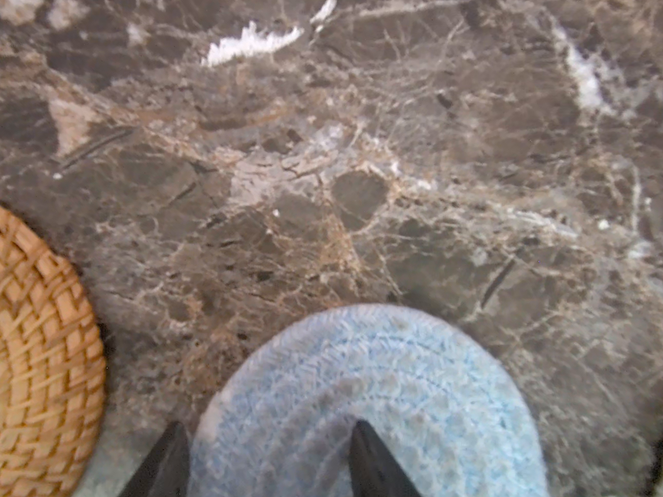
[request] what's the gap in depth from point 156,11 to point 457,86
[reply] 22 millimeters
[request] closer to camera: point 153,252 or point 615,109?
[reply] Point 153,252
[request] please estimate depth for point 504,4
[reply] 116 millimeters
